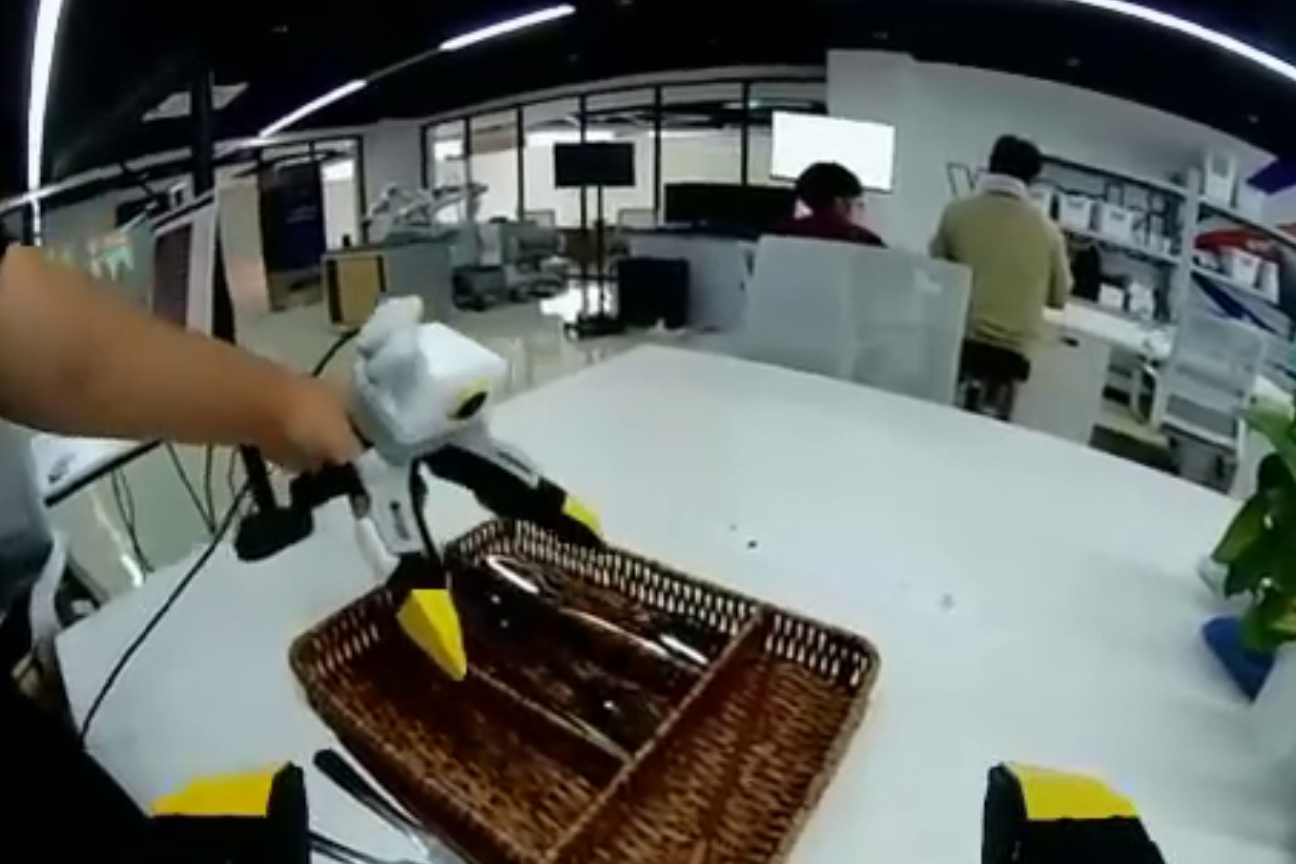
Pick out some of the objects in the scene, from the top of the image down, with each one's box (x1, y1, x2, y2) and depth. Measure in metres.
black monitor: [552, 143, 635, 189]; 3.981 m
black monitor: [664, 183, 795, 237]; 4.806 m
white office chair: [712, 237, 973, 403]; 1.043 m

